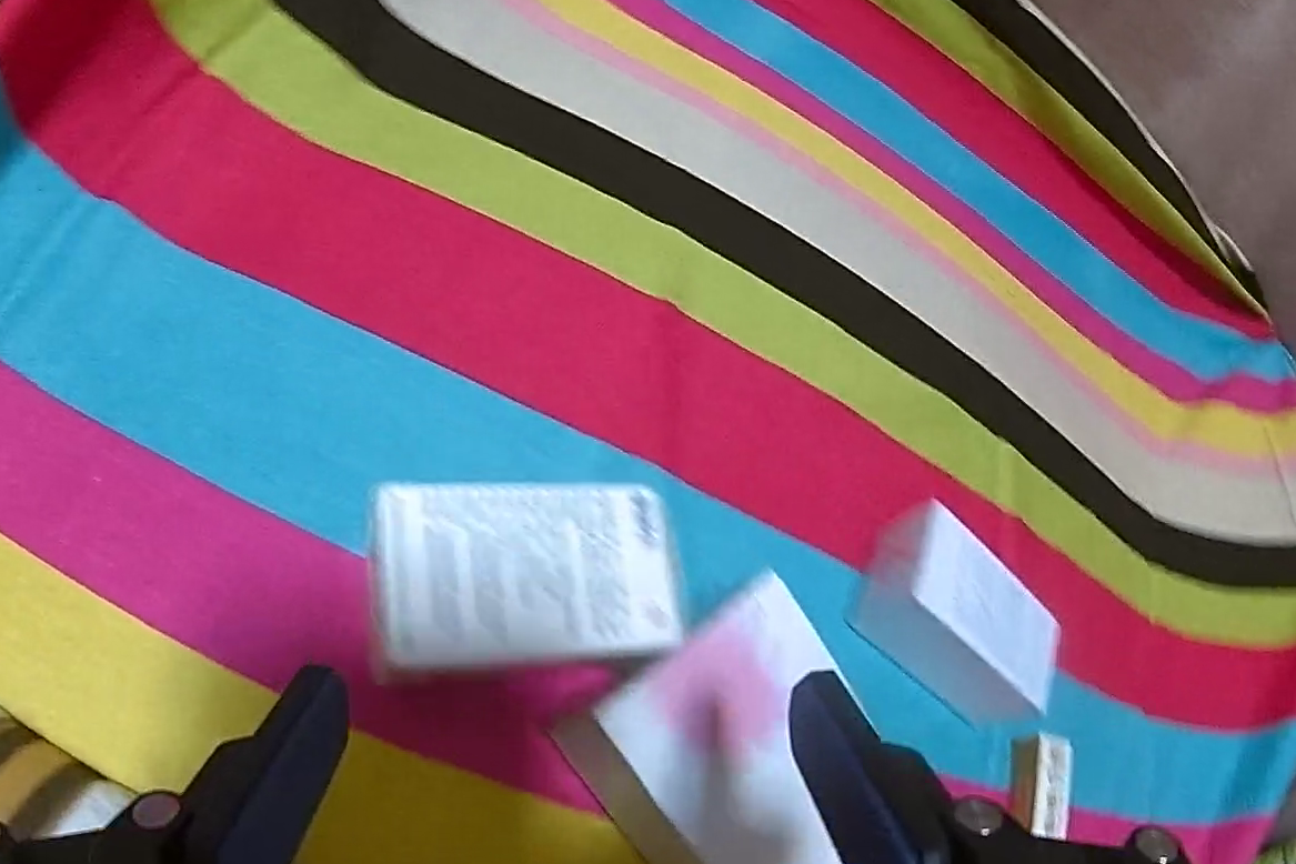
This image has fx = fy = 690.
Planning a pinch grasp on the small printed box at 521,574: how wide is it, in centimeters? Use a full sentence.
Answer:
A gripper closing on the small printed box at 521,574 needs an opening of about 4.0 cm.
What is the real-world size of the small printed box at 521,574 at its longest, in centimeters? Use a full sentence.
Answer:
The longest visible dimension of the small printed box at 521,574 is 6.8 cm.
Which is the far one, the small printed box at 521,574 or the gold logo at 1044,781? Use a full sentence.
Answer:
Between the small printed box at 521,574 and the gold logo at 1044,781, the greater distance from the camera belongs to the gold logo.
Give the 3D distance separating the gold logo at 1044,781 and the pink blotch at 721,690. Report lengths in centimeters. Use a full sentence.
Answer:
Measured in 3D, the distance from the gold logo at 1044,781 to the pink blotch at 721,690 is 18.0 cm.
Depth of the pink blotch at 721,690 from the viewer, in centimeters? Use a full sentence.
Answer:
The distance between the camera and the pink blotch at 721,690 comes out to 15.7 cm.
